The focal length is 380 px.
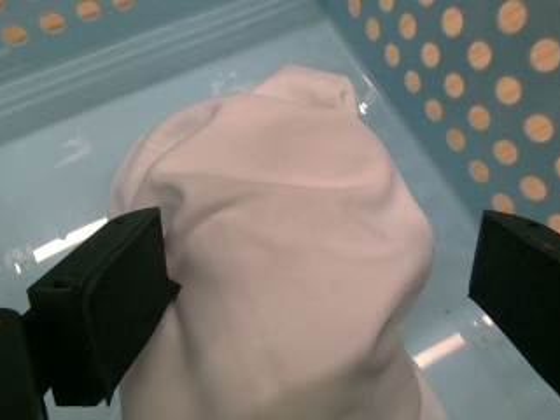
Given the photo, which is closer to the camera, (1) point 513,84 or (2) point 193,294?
(2) point 193,294

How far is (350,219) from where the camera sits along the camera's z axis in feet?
0.327

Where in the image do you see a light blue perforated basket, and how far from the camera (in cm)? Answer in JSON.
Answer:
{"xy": [483, 88], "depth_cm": 12.6}

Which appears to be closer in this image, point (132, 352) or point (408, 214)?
point (132, 352)

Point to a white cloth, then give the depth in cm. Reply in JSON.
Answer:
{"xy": [282, 175], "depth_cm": 10.4}

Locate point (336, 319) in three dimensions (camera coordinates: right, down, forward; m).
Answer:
(0.013, 0.025, 0.087)

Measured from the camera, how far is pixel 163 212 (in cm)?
9.2

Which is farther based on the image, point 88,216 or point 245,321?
point 88,216

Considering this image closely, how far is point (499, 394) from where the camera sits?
13.9cm

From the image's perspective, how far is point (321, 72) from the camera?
12.3 centimetres

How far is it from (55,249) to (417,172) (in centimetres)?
15.2

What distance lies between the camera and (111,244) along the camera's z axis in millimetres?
74

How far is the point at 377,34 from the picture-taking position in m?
0.161

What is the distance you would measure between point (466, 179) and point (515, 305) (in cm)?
8.2

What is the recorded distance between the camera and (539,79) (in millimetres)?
108

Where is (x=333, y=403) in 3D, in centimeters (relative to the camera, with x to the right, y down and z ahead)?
(1.2, 4.2, 8.3)

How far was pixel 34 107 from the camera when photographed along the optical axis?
0.166 meters

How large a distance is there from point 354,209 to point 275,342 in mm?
40

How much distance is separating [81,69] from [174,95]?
0.143ft
